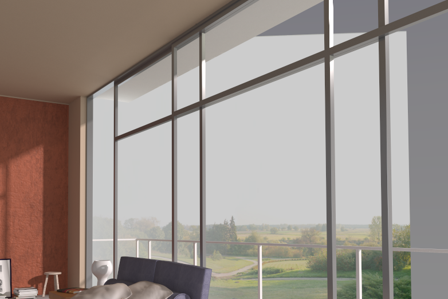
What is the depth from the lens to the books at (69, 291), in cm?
548.3
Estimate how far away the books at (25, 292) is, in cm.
702.5
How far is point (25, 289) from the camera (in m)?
7.02
